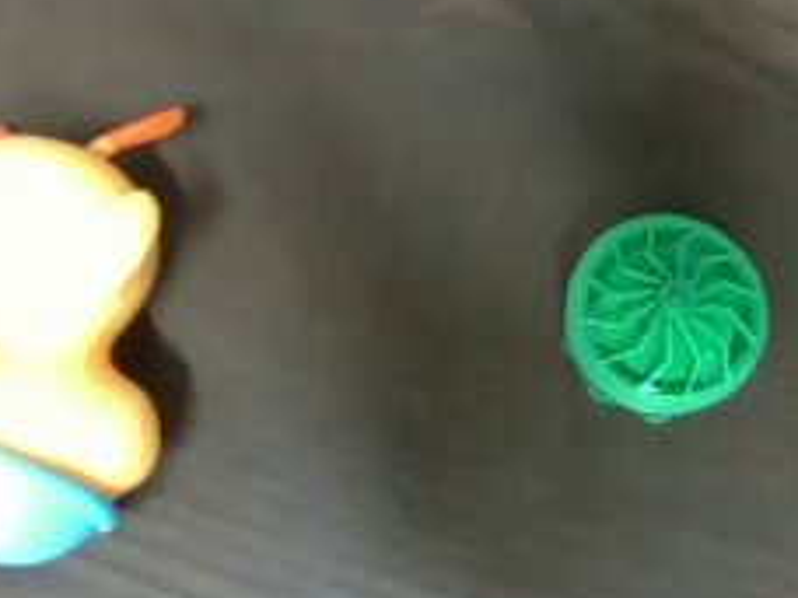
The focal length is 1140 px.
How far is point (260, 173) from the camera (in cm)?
31.5
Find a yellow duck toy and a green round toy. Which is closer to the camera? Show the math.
Yellow duck toy: at (22, 449), depth ≈ 25.0 cm
Green round toy: at (666, 288), depth ≈ 28.6 cm
Compare the depths: 25.0 < 28.6
Closer: yellow duck toy
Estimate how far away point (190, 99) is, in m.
0.319
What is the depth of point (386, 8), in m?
0.331
